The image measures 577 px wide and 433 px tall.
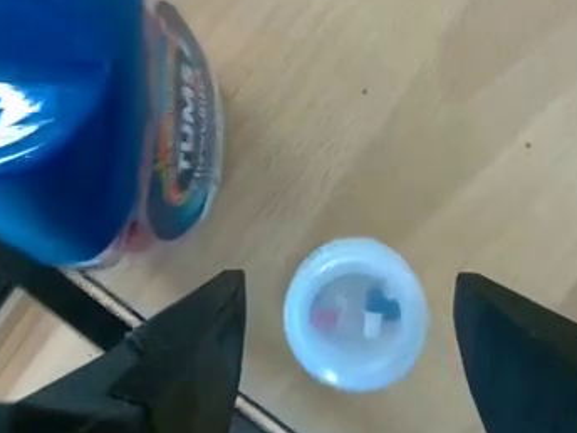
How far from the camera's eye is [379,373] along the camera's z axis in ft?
0.414

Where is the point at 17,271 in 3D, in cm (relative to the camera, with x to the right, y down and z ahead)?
(-7.7, 1.5, 15.8)

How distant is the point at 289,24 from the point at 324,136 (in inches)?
1.61

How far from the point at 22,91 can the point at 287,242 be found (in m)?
0.102

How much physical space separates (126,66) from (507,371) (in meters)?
0.087

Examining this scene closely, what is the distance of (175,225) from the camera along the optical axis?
0.478 ft

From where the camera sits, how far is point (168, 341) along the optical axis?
0.074 metres

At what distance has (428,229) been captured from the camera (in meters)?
0.176

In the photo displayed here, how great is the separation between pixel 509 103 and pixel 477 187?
0.030 m

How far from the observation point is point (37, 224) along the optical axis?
0.107 m

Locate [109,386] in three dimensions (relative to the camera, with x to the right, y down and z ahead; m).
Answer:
(-0.020, 0.019, 0.062)

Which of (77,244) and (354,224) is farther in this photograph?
(354,224)

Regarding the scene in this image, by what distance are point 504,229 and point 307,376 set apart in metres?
0.080

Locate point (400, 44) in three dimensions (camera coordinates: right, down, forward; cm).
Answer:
(3.7, -5.8, 17.9)

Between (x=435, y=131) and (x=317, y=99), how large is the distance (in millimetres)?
40

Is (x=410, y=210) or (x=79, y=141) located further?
(x=410, y=210)

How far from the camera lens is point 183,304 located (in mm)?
88

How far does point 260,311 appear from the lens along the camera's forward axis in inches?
7.15

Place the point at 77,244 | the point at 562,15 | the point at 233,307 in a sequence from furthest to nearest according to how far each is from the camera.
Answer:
the point at 562,15, the point at 77,244, the point at 233,307

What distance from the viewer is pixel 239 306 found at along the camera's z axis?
0.315 ft

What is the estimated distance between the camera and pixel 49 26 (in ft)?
0.317

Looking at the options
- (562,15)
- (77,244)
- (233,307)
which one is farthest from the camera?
(562,15)

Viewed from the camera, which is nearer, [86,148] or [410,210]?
[86,148]
